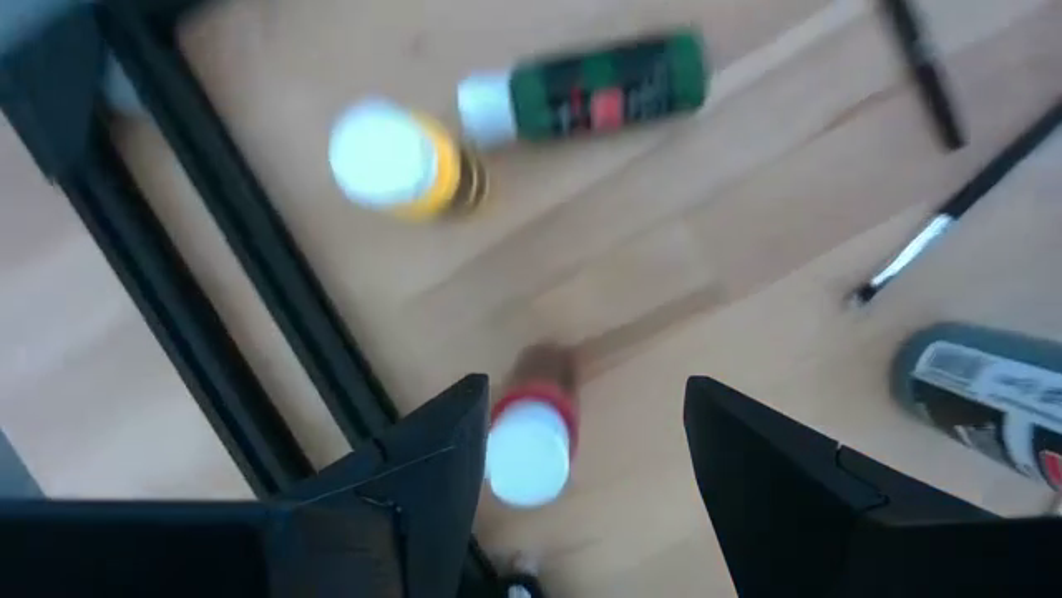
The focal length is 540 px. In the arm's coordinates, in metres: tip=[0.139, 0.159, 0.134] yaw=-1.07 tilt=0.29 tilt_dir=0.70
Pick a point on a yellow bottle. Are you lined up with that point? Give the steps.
Yellow bottle: at (394, 160)
Spot straight below the gripper: (577, 324)
Gap right in the picture ≈ -0.055 m
Gap up in the picture ≈ 0.058 m
Picture right, in the arm's axes = (cos(yaw), sin(yaw)) = (cos(-1.07), sin(-1.07)) = (0.480, -0.877)
Picture up, in the arm's axes = (-sin(yaw), cos(yaw)) = (0.877, 0.480)
Move = gap right * picture right + gap up * picture up = -0.055 * (0.480, -0.877) + 0.058 * (0.877, 0.480) = (0.024, 0.076) m
Goal = tip + move = (0.139, 0.159) + (0.024, 0.076) = (0.163, 0.235) m
Distance to move = sqrt(0.024^2 + 0.076^2) = 0.080 m
Lined up (within 0.02 m)? 0.080 >= 0.02, so no
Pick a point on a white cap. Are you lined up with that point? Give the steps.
White cap: at (531, 449)
Spot straight below the gripper: (577, 324)
Gap right in the picture ≈ -0.015 m
Gap up in the picture ≈ -0.027 m
Picture right, in the arm's axes = (cos(yaw), sin(yaw)) = (cos(-1.07), sin(-1.07)) = (0.480, -0.877)
Picture up, in the arm's axes = (-sin(yaw), cos(yaw)) = (0.877, 0.480)
Move = gap right * picture right + gap up * picture up = -0.015 * (0.480, -0.877) + (-0.027) * (0.877, 0.480) = (-0.031, 0.000) m
Goal = tip + move = (0.139, 0.159) + (-0.031, 0.000) = (0.108, 0.159) m
Distance to move = sqrt((-0.031)^2 + 0.000^2) = 0.031 m
Lined up (within 0.02 m)? 0.031 >= 0.02, so no
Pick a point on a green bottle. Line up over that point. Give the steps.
Green bottle: at (589, 90)
Spot straight below the gripper: (577, 324)
Gap right in the picture ≈ 0.005 m
Gap up in the picture ≈ 0.096 m
Picture right, in the arm's axes = (cos(yaw), sin(yaw)) = (cos(-1.07), sin(-1.07)) = (0.480, -0.877)
Picture up, in the arm's axes = (-sin(yaw), cos(yaw)) = (0.877, 0.480)
Move = gap right * picture right + gap up * picture up = 0.005 * (0.480, -0.877) + 0.096 * (0.877, 0.480) = (0.087, 0.042) m
Goal = tip + move = (0.139, 0.159) + (0.087, 0.042) = (0.226, 0.201) m
Distance to move = sqrt(0.087^2 + 0.042^2) = 0.097 m
Already lined up (within 0.02 m)? 0.097 >= 0.02, so no
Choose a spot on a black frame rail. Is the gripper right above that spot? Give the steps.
Black frame rail: at (274, 271)
Spot straight below the gripper: (577, 324)
Gap right in the picture ≈ -0.140 m
Gap up in the picture ≈ 0.026 m
Picture right, in the arm's axes = (cos(yaw), sin(yaw)) = (cos(-1.07), sin(-1.07)) = (0.480, -0.877)
Picture up, in the arm's axes = (-sin(yaw), cos(yaw)) = (0.877, 0.480)
Move = gap right * picture right + gap up * picture up = -0.140 * (0.480, -0.877) + 0.026 * (0.877, 0.480) = (-0.044, 0.135) m
Goal = tip + move = (0.139, 0.159) + (-0.044, 0.135) = (0.095, 0.294) m
Distance to move = sqrt((-0.044)^2 + 0.135^2) = 0.142 m
Lined up (within 0.02 m)? 0.142 >= 0.02, so no
